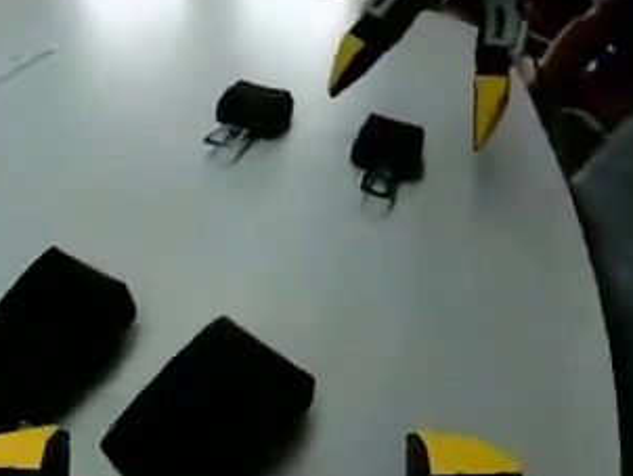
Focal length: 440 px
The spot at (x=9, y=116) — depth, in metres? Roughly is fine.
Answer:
The camera is 0.31 metres from the spot at (x=9, y=116).
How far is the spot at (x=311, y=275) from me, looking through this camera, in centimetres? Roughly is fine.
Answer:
Estimated at 23 centimetres.
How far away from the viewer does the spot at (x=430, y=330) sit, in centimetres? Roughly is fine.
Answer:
About 22 centimetres from the camera.
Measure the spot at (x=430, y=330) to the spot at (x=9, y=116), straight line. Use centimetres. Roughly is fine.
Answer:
Around 37 centimetres, point to point.
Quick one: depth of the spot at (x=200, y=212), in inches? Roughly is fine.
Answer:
It's roughly 10 inches from the lens.
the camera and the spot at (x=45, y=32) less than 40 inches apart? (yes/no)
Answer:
yes
